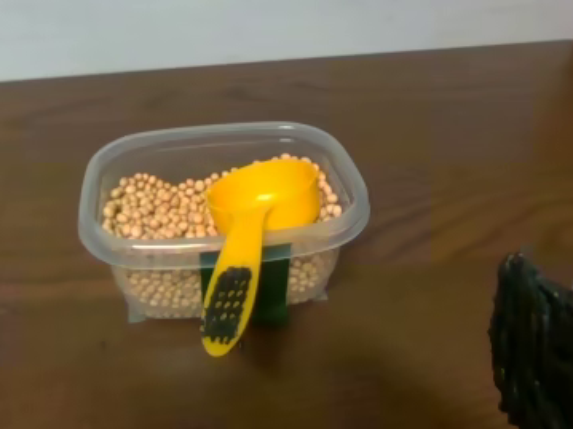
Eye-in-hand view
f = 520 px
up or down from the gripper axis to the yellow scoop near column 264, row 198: down
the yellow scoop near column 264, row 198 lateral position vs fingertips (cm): 2.1 to the right
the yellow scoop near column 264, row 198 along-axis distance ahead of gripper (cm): 16.7
